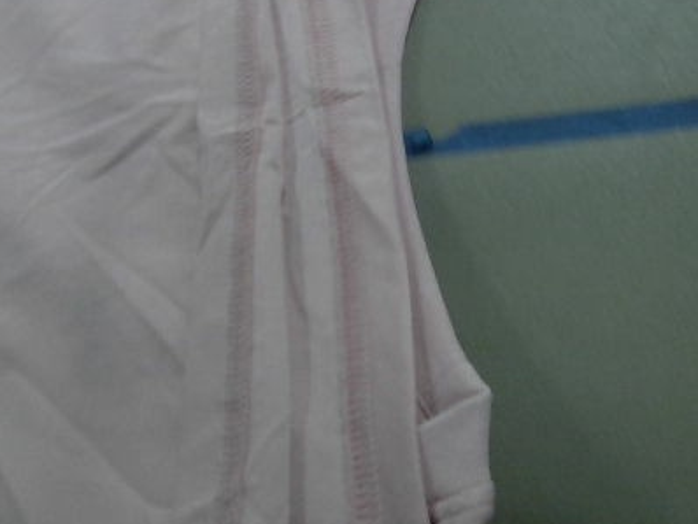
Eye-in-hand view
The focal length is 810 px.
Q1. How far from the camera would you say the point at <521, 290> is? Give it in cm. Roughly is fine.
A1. Approx. 22 cm.

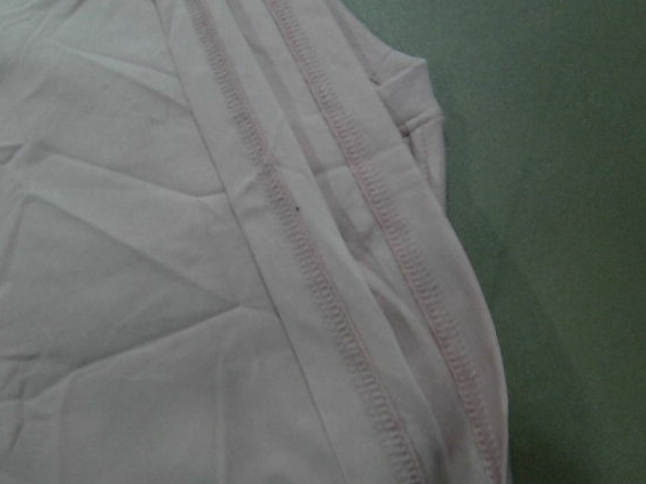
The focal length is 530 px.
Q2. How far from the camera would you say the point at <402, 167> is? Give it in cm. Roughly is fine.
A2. Approx. 18 cm.

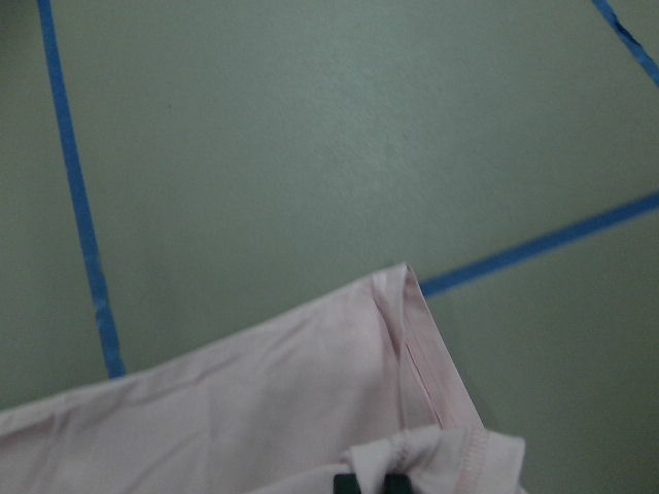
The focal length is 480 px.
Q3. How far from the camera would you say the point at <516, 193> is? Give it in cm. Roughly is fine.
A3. Approx. 30 cm.

